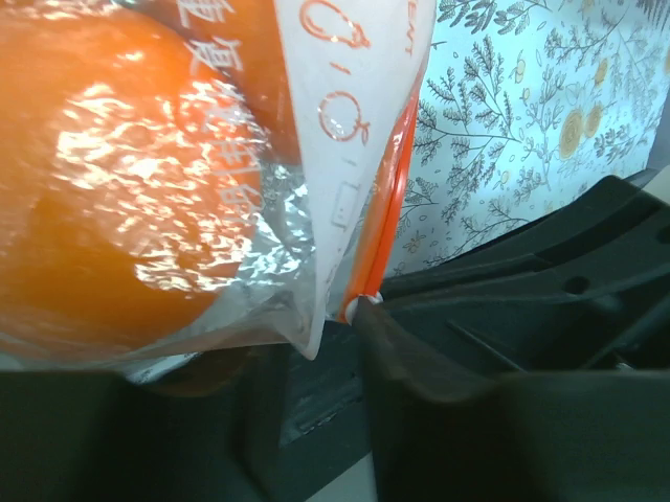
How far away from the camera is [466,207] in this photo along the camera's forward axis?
0.262m

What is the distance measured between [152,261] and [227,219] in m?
0.016

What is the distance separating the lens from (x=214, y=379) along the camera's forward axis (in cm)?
7.4

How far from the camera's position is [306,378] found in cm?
21.9

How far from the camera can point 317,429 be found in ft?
0.770

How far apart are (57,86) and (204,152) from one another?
24mm

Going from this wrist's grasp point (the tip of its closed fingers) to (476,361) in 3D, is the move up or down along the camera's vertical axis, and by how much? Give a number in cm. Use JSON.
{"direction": "down", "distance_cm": 2.4}

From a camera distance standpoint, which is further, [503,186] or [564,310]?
[503,186]

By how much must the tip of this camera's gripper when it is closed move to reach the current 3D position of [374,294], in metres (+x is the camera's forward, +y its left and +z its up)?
(0.010, -0.020, 0.003)

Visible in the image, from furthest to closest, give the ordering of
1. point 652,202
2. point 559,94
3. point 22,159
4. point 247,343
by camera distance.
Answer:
1. point 559,94
2. point 652,202
3. point 247,343
4. point 22,159

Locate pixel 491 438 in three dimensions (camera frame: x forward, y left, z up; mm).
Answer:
(32, -13, -15)

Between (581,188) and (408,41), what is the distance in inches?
13.98

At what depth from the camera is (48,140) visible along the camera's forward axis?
63mm

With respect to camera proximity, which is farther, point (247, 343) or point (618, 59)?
point (618, 59)

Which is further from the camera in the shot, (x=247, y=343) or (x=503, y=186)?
(x=503, y=186)

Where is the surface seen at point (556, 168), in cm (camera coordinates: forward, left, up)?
(32.9, -18.5, 6.9)

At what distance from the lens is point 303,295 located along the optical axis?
3.86 inches

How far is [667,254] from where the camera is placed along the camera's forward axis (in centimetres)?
13.2

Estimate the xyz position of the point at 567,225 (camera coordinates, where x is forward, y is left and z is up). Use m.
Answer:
(0.164, -0.097, 0.012)

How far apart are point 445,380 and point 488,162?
22.1cm

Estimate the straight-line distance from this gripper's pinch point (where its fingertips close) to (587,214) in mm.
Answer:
111

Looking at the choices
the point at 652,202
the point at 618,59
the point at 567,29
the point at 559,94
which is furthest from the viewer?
the point at 618,59

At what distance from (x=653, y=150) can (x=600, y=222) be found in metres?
0.446

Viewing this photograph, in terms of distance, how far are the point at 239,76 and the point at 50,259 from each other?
4.6 centimetres

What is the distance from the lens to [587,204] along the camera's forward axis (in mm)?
165

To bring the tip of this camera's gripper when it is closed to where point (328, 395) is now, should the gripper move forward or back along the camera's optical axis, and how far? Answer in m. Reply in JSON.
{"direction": "forward", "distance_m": 0.084}

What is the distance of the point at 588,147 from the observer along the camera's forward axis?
357mm
